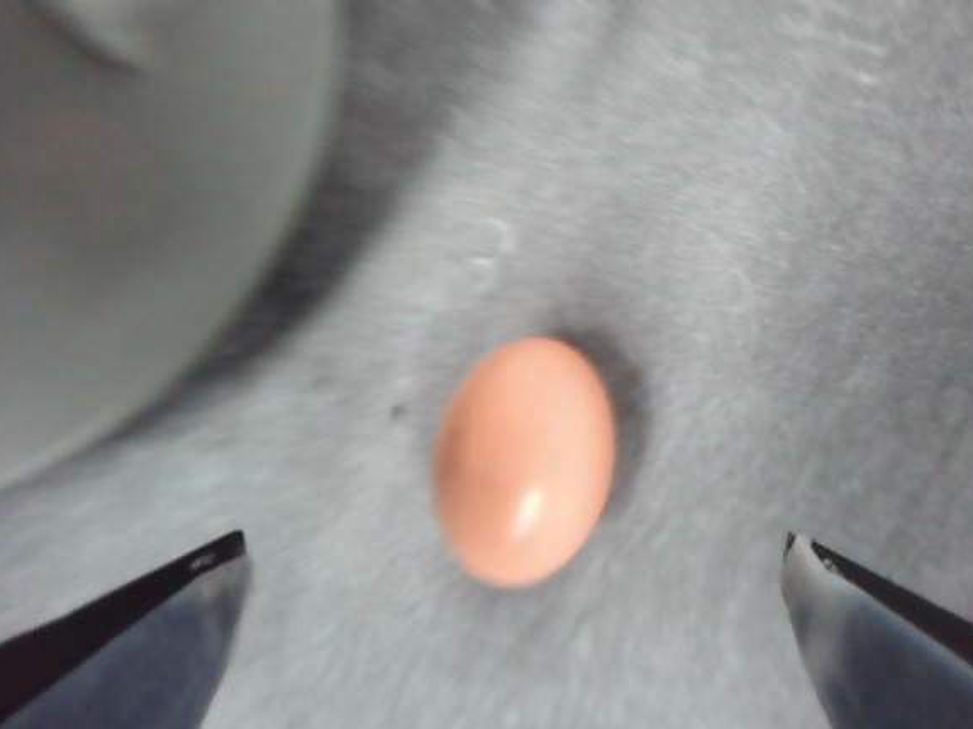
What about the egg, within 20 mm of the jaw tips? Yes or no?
no
